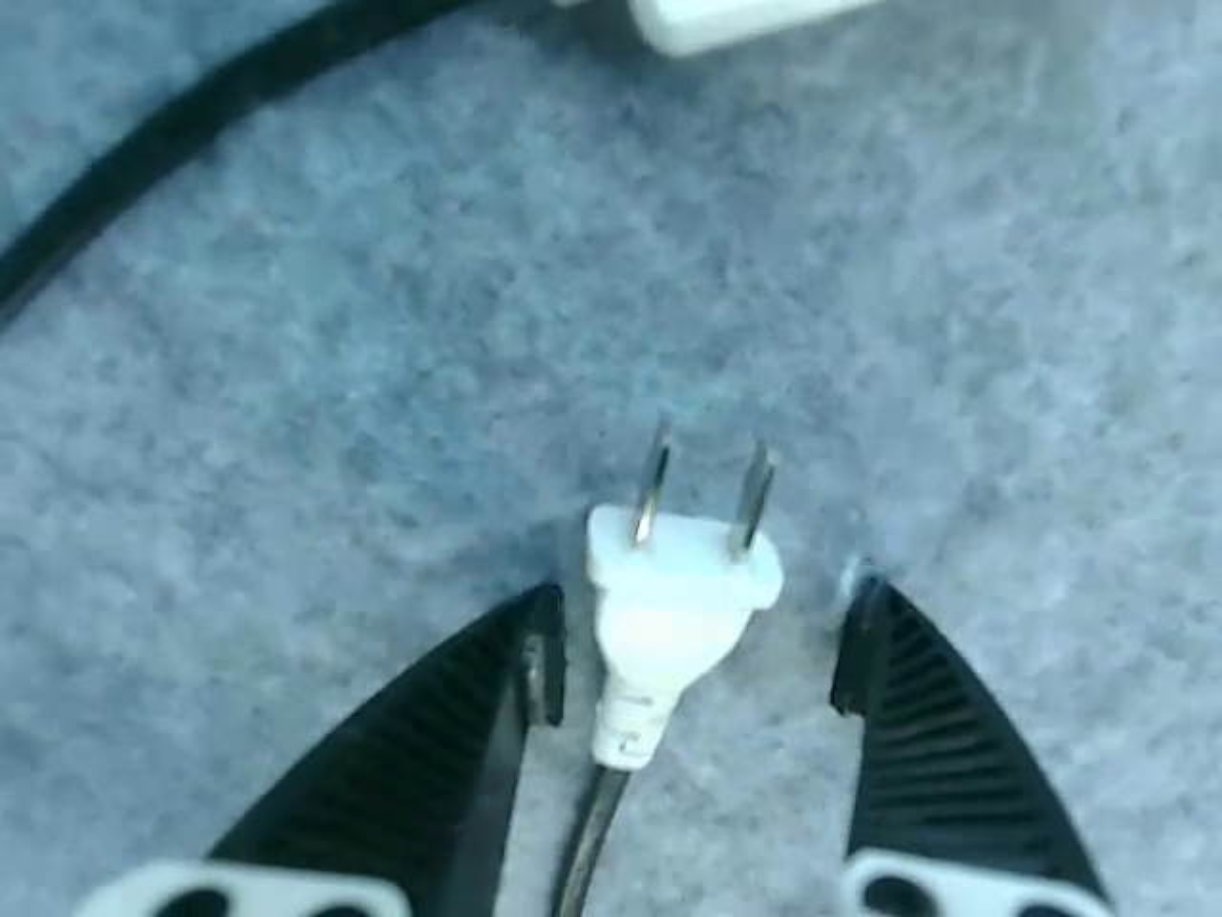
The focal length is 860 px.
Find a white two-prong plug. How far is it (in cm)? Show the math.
Pixel: (680, 581)
Edges: (597, 599), (779, 593)
Size in the image = sqrt((779 - 597)**2 + (599 - 593)**2) = 182 px
Real size ~ 2.1 cm
Depth = focal length * real size / size in the image = 860 * 2.1 / 182 = 9.9 cm
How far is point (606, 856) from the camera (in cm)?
13.7
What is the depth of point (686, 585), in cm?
9.9
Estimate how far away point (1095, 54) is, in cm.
8.5
